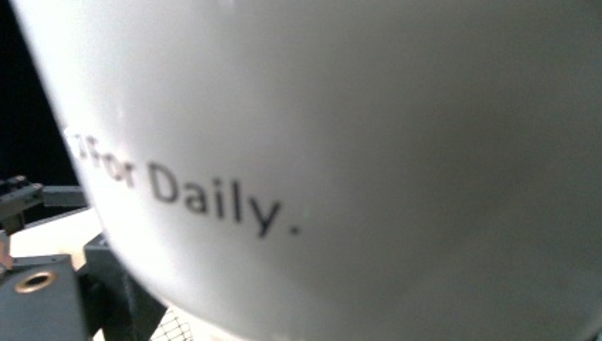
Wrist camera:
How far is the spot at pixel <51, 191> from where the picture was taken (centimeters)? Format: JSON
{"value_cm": 34.2}
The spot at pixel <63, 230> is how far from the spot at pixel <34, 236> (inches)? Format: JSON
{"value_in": 1.3}
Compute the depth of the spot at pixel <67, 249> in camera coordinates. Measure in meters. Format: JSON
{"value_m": 0.411}
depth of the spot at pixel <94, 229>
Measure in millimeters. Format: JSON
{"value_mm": 438}
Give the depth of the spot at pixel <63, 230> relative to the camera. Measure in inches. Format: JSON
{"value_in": 16.9}
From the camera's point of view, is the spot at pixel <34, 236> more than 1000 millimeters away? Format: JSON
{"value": false}
